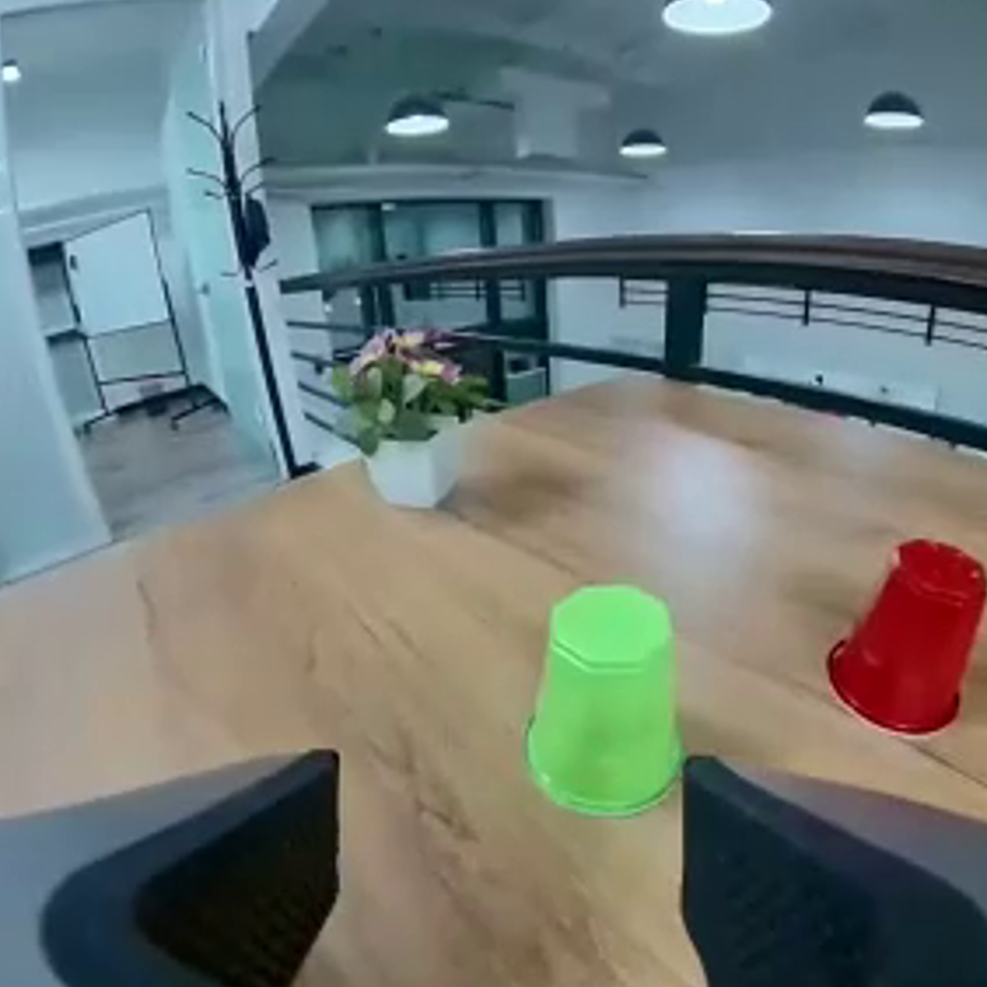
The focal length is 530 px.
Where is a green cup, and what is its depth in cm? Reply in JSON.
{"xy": [607, 701], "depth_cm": 18.6}
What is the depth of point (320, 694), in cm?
27.4
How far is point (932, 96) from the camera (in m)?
3.229
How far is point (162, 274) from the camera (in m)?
3.548
